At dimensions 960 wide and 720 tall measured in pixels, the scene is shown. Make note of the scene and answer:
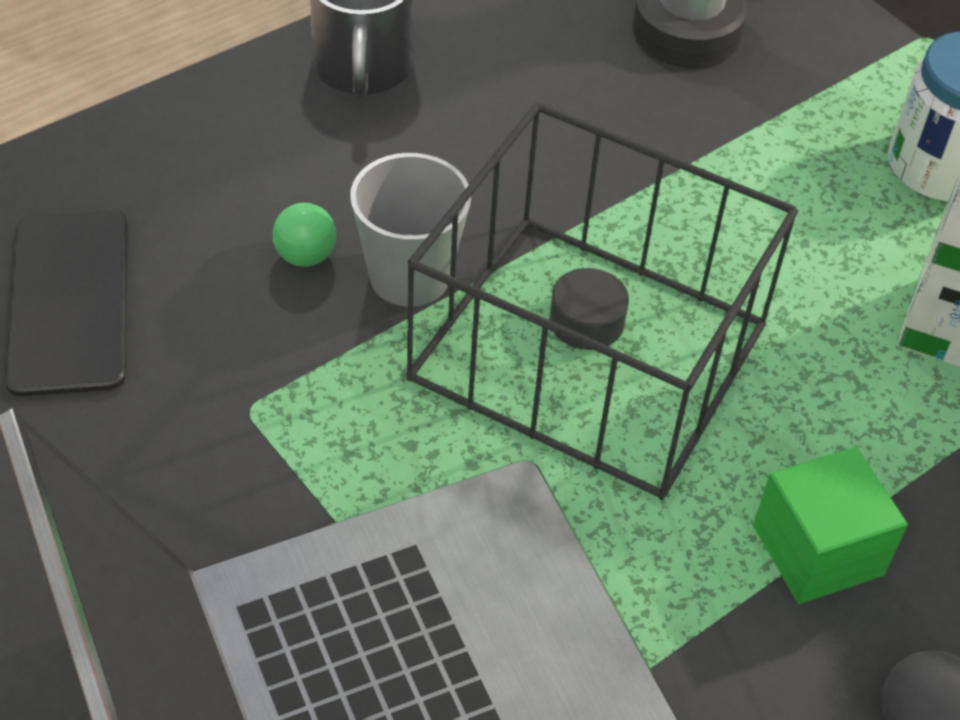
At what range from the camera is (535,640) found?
90.8 centimetres

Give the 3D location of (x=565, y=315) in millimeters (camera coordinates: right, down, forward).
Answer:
(56, -29, 1042)

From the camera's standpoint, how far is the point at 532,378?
41.02 inches

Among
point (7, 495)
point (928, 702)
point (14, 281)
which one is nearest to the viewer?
point (928, 702)

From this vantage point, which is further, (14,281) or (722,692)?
(14,281)

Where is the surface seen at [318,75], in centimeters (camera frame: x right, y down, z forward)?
(-12.3, -21.6, 121.5)

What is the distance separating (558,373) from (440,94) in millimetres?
279

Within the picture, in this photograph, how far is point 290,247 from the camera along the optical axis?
106.7 centimetres

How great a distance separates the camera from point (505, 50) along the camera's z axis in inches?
49.04

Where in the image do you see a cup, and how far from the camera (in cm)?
(407, 210), 108.5 cm

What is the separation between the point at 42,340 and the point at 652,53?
0.52 meters

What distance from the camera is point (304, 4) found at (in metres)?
2.64

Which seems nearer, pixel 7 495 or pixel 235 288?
pixel 7 495

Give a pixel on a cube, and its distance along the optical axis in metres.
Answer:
[828,524], 0.910 metres

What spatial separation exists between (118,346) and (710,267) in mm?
392

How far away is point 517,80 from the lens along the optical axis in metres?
1.22

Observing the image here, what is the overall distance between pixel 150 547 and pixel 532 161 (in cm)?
38.3

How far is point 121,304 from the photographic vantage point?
1.06m

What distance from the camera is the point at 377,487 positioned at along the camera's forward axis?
38.70 inches
